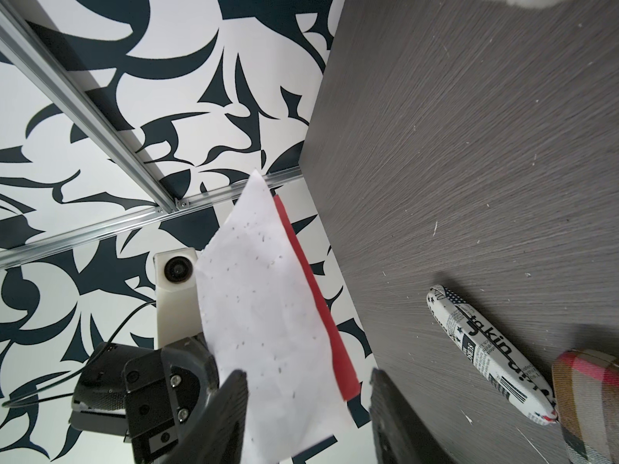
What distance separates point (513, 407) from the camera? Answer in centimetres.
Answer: about 30.6 centimeters
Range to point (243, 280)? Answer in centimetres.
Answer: about 13.9 centimeters
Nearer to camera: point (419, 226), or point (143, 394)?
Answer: point (143, 394)
